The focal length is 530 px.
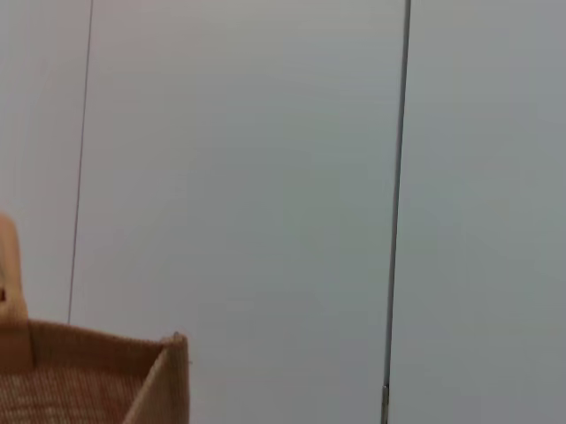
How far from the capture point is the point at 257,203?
452 millimetres

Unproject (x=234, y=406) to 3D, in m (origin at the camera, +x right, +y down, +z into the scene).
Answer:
(-0.046, 0.166, 0.462)

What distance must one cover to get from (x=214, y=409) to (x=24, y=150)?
0.396 m

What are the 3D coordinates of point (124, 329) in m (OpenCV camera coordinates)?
(-0.168, 0.118, 0.548)

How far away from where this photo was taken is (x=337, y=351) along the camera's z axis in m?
0.406

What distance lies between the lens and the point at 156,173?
523 mm

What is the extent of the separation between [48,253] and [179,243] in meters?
0.216

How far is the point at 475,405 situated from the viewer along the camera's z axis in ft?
1.141

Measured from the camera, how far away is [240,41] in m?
0.465

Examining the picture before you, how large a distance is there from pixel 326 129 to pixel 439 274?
0.139 metres

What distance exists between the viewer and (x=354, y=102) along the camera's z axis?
40.3 centimetres

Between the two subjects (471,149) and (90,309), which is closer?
(471,149)

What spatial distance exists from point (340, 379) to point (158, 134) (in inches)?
11.22

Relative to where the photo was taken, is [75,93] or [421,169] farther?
[75,93]

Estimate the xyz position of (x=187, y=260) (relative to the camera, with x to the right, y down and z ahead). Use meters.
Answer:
(-0.095, 0.044, 0.498)

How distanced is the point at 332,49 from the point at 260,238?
0.162 metres

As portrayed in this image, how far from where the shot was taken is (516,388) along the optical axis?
333 mm

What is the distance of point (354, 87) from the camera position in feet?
1.325

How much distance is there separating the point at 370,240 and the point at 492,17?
0.168 meters

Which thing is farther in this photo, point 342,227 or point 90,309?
point 90,309

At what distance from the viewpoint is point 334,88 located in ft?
1.355
